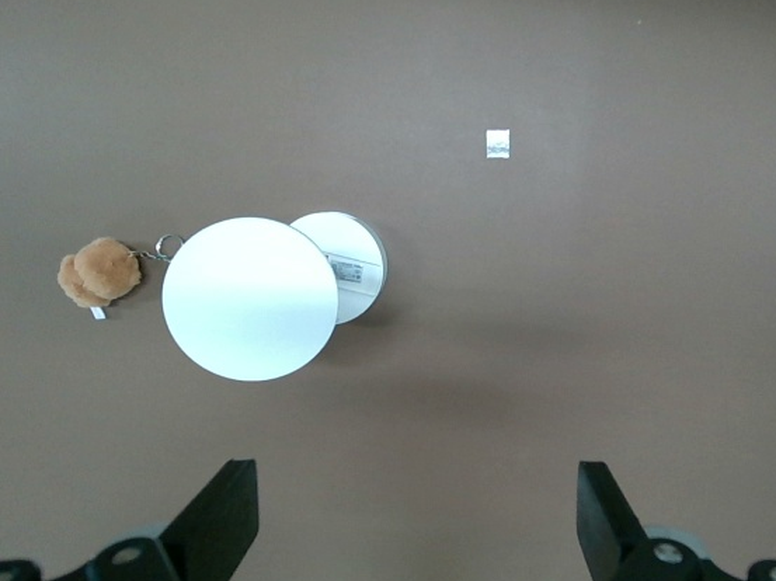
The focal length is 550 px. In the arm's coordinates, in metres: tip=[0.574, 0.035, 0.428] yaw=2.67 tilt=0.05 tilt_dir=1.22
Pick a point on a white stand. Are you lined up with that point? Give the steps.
White stand: pixel (249, 299)
Spot straight below the gripper: (442, 271)
Offset right in the picture ≈ -0.130 m
Offset up in the picture ≈ 0.015 m, after correcting for the viewing angle (in raw pixels, the point is below the landing spot)
Picture right, in the arm's axes = (cos(yaw), sin(yaw)) = (cos(2.67), sin(2.67)) = (-0.891, 0.454)
Picture up, in the arm's axes = (-sin(yaw), cos(yaw)) = (-0.454, -0.891)
Move = offset right × picture right + offset up × picture up = -0.130 × (-0.891, 0.454) + 0.015 × (-0.454, -0.891) = (0.109, -0.072) m
Target = tip + move = (0.574, 0.035) + (0.109, -0.072) = (0.683, -0.037) m
Distance to move = √(0.109² + (-0.072)²) = 0.131 m
Lined up (within 0.02 m)? 0.131 ≥ 0.02, so no
